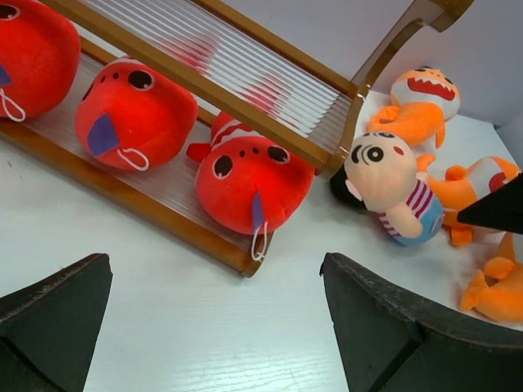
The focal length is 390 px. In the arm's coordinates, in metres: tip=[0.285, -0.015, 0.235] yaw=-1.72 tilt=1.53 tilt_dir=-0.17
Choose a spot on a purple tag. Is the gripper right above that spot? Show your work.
Purple tag: at (102, 137)
Spot straight below the gripper: (127, 387)
Offset right in the picture ~ -0.061 m
Offset up in the picture ~ 0.171 m
Picture right, in the arm's axes = (cos(yaw), sin(yaw)) = (cos(-1.72), sin(-1.72)) = (-0.149, -0.989)
Picture up, in the arm's axes = (-sin(yaw), cos(yaw)) = (0.989, -0.149)
Move = offset right * picture right + offset up * picture up = -0.061 * (-0.149, -0.989) + 0.171 * (0.989, -0.149) = (0.178, 0.035) m
New position = tip + move = (0.285, -0.015) + (0.178, 0.035) = (0.463, 0.020) m
Length of the move = sqrt(0.178**2 + 0.035**2) = 0.181 m
Lined up (within 0.02 m)? 0.181 >= 0.02, so no
